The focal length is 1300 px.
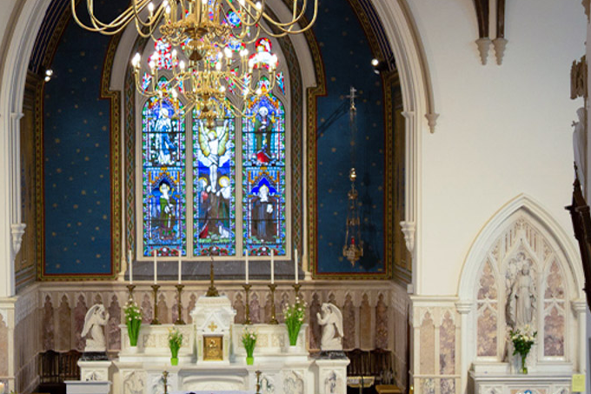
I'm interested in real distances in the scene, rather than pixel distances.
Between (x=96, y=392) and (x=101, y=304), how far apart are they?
378 cm

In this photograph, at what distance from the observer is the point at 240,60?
12.5 meters

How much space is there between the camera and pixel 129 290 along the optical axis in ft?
65.4

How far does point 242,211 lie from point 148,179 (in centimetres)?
157

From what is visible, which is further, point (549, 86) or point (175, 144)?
point (175, 144)

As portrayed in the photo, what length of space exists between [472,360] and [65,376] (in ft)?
21.1

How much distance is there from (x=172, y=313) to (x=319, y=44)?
186 inches

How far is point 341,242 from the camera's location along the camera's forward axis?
20.2 meters

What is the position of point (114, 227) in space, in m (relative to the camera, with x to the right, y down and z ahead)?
(-2.82, 0.48, 20.10)

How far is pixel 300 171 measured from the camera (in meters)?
20.4

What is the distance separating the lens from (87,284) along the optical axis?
19.9 m

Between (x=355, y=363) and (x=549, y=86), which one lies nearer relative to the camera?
(x=549, y=86)

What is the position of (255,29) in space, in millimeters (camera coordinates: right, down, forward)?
(-640, -2652, 20473)

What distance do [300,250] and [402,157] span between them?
2405 millimetres

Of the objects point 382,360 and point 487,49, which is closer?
point 487,49

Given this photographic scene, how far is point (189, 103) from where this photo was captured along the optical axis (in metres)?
11.5

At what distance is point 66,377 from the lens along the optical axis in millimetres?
19883

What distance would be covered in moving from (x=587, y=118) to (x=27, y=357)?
31.9 ft

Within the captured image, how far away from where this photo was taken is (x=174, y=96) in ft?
65.4

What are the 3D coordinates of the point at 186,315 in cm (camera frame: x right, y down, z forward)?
(-168, 182, 1996)

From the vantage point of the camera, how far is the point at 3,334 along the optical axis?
17010mm
